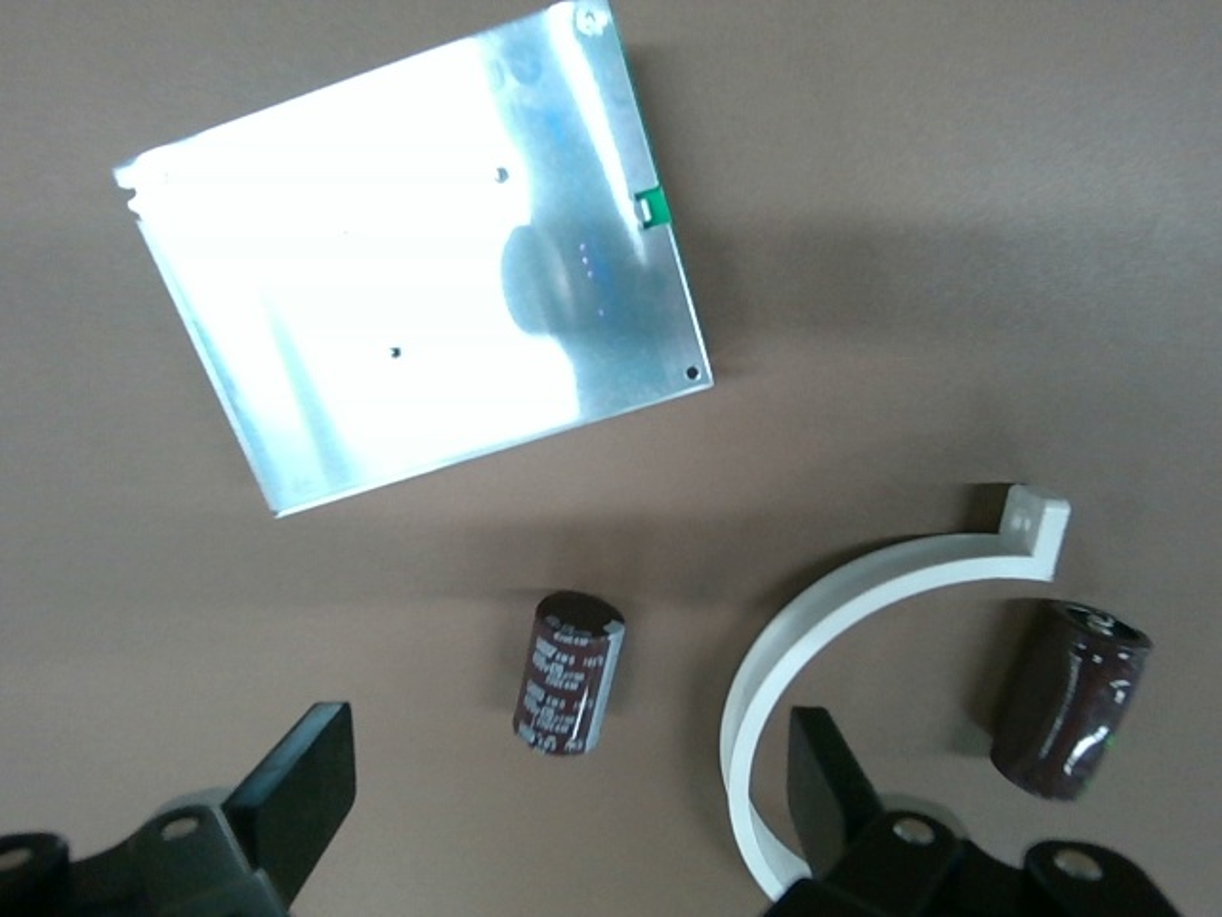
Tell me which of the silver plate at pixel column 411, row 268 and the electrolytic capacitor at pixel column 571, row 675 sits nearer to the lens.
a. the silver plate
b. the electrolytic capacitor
a.
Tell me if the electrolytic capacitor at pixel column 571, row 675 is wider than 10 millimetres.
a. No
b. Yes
b.
